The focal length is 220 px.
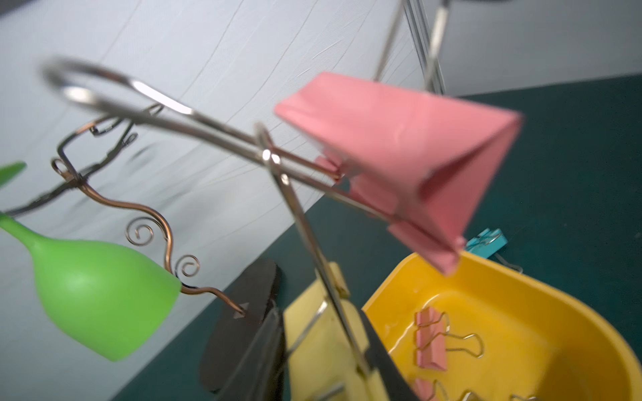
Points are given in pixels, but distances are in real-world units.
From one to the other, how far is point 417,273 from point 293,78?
1.432 feet

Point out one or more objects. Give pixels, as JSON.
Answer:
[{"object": "pale yellow clip", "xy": [309, 357]}]

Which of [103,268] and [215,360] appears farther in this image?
[215,360]

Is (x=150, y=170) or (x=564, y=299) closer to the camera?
(x=564, y=299)

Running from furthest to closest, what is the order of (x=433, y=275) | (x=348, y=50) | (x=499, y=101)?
1. (x=348, y=50)
2. (x=499, y=101)
3. (x=433, y=275)

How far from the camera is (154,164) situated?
0.418 meters

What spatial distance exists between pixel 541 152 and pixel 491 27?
0.327 meters

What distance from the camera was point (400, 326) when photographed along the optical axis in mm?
256

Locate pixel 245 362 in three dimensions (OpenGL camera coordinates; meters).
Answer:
(-0.021, -0.047, -0.067)

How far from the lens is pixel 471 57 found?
1.811 ft

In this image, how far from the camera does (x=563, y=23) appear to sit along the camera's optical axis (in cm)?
40.4

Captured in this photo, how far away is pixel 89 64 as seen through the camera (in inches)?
13.84

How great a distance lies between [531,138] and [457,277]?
280 millimetres

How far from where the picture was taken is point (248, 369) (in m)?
0.063

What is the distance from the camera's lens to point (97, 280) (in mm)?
190

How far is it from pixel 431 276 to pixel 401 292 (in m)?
0.039

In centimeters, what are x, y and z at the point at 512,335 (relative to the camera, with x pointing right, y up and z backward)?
(18.0, -12.2, -20.7)

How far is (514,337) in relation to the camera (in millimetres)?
206
